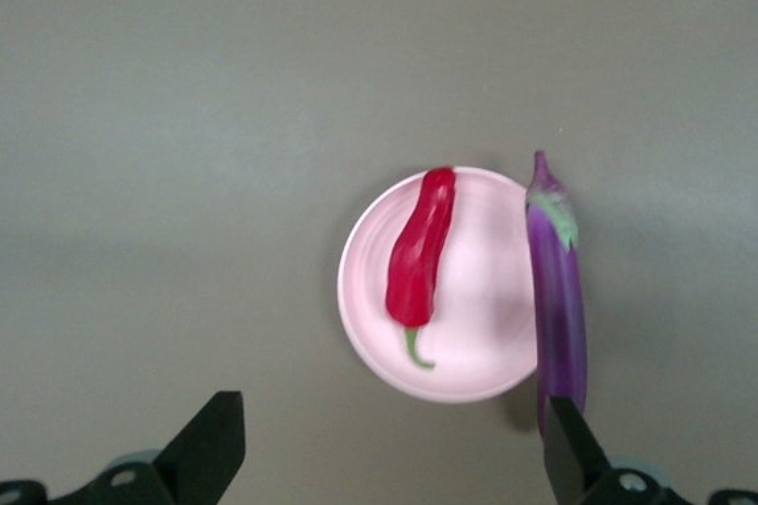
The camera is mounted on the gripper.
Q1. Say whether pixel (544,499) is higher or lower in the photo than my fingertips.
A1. Lower

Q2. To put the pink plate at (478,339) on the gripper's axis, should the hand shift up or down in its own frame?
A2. Down

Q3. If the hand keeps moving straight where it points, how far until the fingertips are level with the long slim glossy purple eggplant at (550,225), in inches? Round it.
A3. 8 in

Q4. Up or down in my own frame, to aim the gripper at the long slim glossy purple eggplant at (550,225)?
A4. Up

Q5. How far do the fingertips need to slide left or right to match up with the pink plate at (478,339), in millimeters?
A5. 55 mm to the right

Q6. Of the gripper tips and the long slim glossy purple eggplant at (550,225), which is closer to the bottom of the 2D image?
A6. The gripper tips

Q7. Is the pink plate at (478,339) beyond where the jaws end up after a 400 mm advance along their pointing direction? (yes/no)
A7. No

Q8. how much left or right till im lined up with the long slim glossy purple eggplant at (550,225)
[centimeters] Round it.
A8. 10 cm to the right

